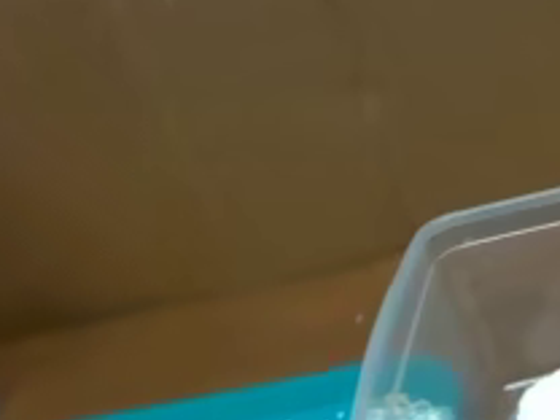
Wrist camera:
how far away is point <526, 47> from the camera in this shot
55.8 centimeters
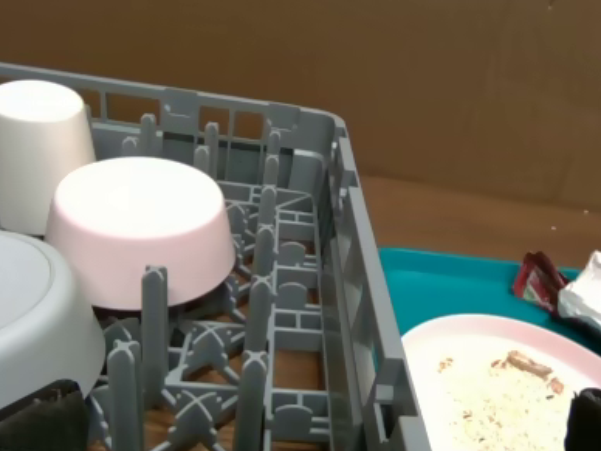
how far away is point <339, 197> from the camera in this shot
37.2 centimeters
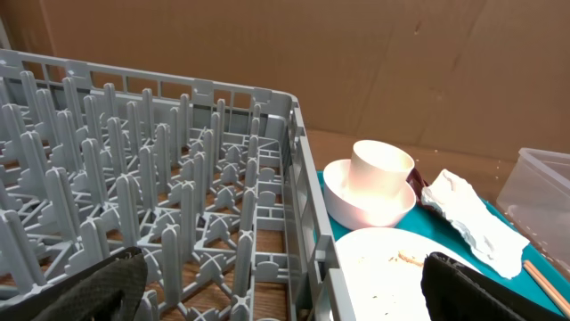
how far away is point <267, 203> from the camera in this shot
35.2 centimeters
